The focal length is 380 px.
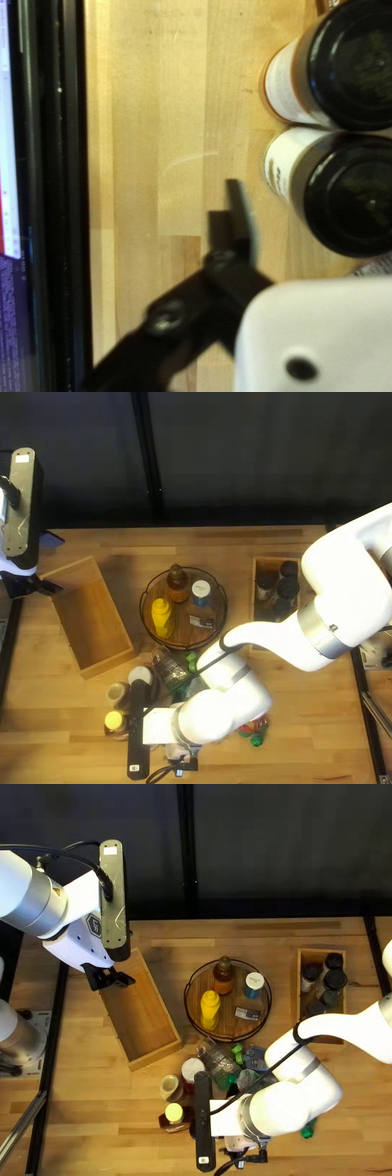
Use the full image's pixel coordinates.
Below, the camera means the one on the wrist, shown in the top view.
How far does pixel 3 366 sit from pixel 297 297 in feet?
0.82

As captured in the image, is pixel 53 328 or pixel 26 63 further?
pixel 53 328

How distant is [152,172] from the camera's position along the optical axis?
23.9 centimetres

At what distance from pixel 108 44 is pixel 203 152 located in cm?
8.5

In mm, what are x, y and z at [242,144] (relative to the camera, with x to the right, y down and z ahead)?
(29, -32, 235)

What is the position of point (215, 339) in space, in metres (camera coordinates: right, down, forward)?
(0.006, 0.044, 0.116)

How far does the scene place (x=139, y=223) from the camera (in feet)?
0.81

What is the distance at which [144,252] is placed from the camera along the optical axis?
0.820 feet

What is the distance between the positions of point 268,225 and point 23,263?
15.4 cm

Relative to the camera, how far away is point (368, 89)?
4.94 inches

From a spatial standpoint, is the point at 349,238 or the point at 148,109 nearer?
the point at 349,238

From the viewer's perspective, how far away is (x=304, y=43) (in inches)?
5.21

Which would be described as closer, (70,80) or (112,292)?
(70,80)

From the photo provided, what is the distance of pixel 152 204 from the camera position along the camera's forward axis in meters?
0.24

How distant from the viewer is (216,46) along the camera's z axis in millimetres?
224

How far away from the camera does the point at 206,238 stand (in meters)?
0.25
